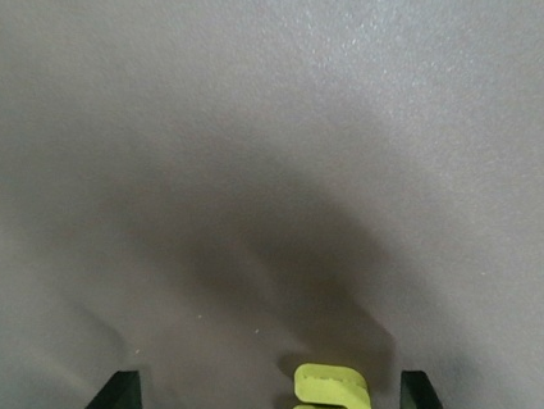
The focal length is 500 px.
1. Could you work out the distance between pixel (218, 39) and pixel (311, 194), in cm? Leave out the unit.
5.1
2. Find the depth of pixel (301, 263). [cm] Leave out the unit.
15.0
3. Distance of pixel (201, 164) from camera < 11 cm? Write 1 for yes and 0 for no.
0
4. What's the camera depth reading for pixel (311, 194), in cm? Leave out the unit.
14.5
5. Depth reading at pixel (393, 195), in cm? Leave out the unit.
14.4
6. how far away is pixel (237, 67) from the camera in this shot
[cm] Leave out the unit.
14.0
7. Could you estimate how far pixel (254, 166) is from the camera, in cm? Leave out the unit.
14.5
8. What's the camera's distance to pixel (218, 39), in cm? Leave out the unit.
13.8
